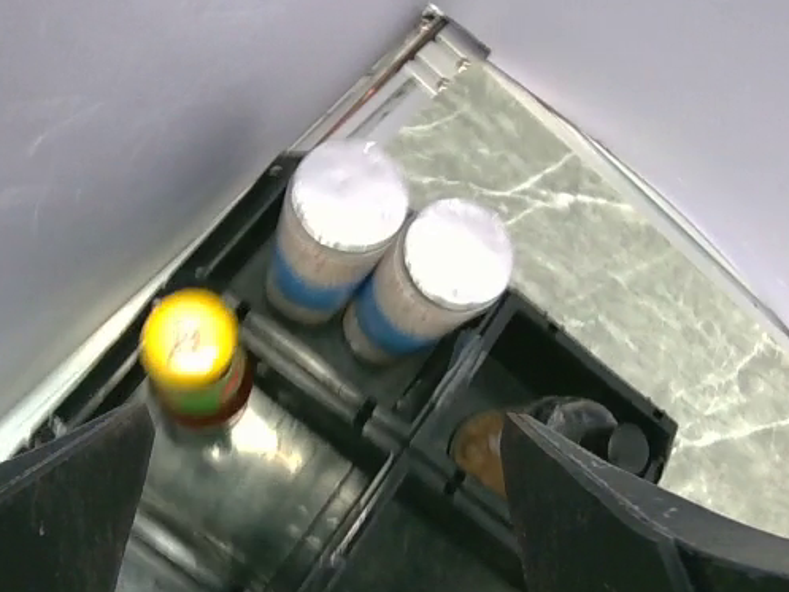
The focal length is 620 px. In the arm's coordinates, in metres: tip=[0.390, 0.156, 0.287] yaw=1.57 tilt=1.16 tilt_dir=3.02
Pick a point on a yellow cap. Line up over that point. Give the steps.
Yellow cap: pixel (189, 349)
Going straight down, the gripper lands at: (238, 481)
Error right in the image ~ -0.034 m
Error up in the image ~ 0.036 m
Image right, in the arm's axes = (cos(yaw), sin(yaw)) = (cos(1.57), sin(1.57)) = (0.001, 1.000)
Image up, in the arm's axes = (-sin(yaw), cos(yaw)) = (-1.000, 0.001)
Move = error right * image right + error up * image up = -0.034 * (0.001, 1.000) + 0.036 * (-1.000, 0.001) = (-0.036, -0.034) m
New position = tip + move = (0.390, 0.156) + (-0.036, -0.034) = (0.354, 0.122) m
Length of the move = sqrt((-0.036)**2 + (-0.034)**2) = 0.050 m
Lined up before moving (within 0.02 m)? 0.050 >= 0.02, so no
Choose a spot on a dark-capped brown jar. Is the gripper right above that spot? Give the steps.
Dark-capped brown jar: pixel (488, 445)
Going straight down, the gripper lands at: (238, 481)
Error right in the image ~ 0.147 m
Error up in the image ~ 0.023 m
Image right, in the arm's axes = (cos(yaw), sin(yaw)) = (cos(1.57), sin(1.57)) = (0.001, 1.000)
Image up, in the arm's axes = (-sin(yaw), cos(yaw)) = (-1.000, 0.001)
Move = error right * image right + error up * image up = 0.147 * (0.001, 1.000) + 0.023 * (-1.000, 0.001) = (-0.023, 0.147) m
New position = tip + move = (0.390, 0.156) + (-0.023, 0.147) = (0.367, 0.303) m
Length of the move = sqrt((-0.023)**2 + 0.147**2) = 0.149 m
Lined up (within 0.02 m)? 0.149 >= 0.02, so no
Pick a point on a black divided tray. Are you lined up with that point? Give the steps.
Black divided tray: pixel (369, 584)
Going straight down, the gripper lands at: (238, 481)
Error right in the image ~ 0.088 m
Error up in the image ~ -0.064 m
Image right, in the arm's axes = (cos(yaw), sin(yaw)) = (cos(1.57), sin(1.57)) = (0.001, 1.000)
Image up, in the arm's axes = (-sin(yaw), cos(yaw)) = (-1.000, 0.001)
Move = error right * image right + error up * image up = 0.088 * (0.001, 1.000) + (-0.064) * (-1.000, 0.001) = (0.064, 0.088) m
New position = tip + move = (0.390, 0.156) + (0.064, 0.088) = (0.454, 0.244) m
Length of the move = sqrt(0.064**2 + 0.088**2) = 0.109 m
Lined up (within 0.02 m)? 0.109 >= 0.02, so no
